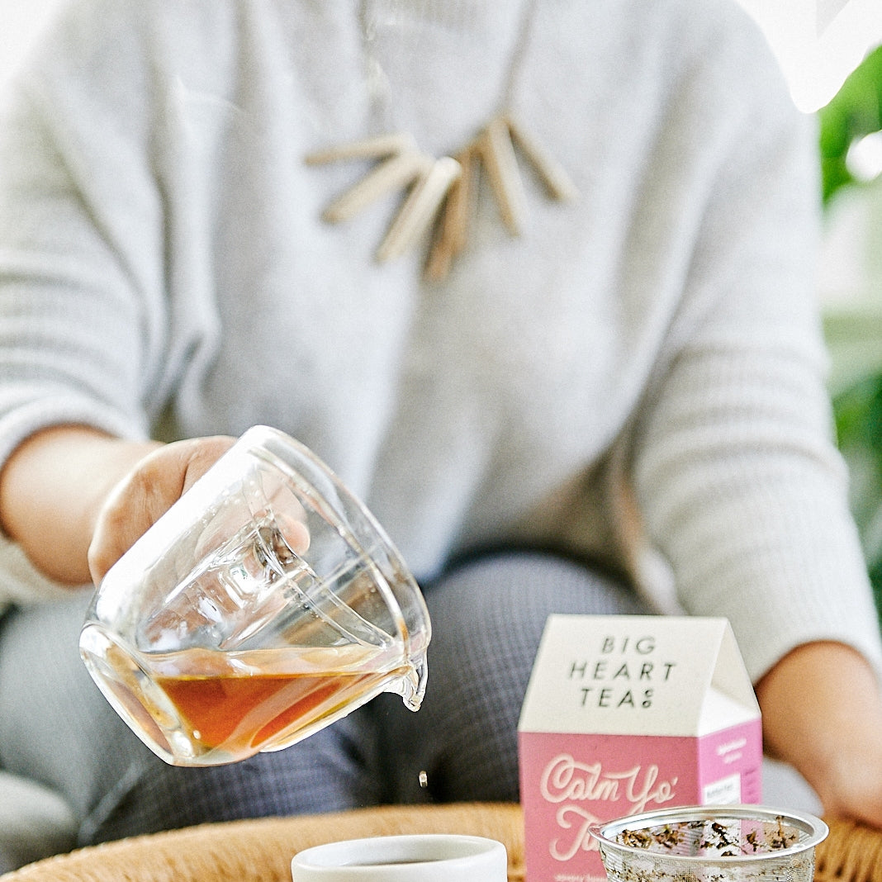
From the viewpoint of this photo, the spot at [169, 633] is 53.8 centimetres away.
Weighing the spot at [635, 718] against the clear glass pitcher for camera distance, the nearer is the clear glass pitcher.
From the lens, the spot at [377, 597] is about 52.8 centimetres away.
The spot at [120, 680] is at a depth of 54.5 centimetres.
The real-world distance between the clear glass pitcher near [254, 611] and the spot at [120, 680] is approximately 4.9 centimetres.
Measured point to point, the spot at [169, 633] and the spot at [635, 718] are 18.3 centimetres apart.
